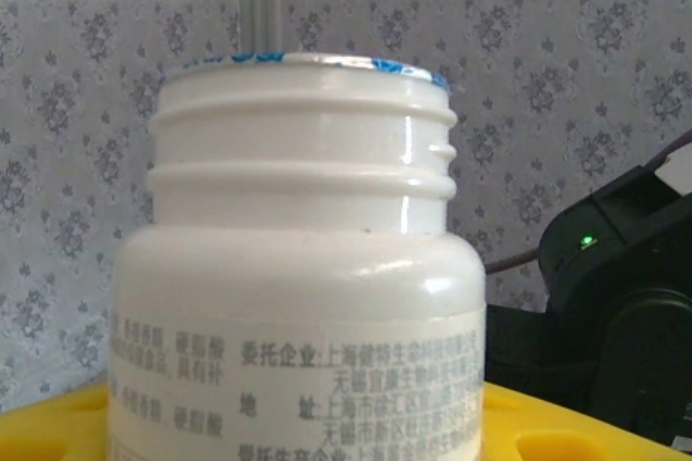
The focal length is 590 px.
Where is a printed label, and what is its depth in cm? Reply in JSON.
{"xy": [267, 434], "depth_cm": 4.9}
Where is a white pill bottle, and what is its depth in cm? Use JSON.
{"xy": [297, 314], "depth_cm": 5.0}
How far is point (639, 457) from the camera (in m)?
0.062
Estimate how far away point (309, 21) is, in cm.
76.2
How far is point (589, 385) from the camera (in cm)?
22.2
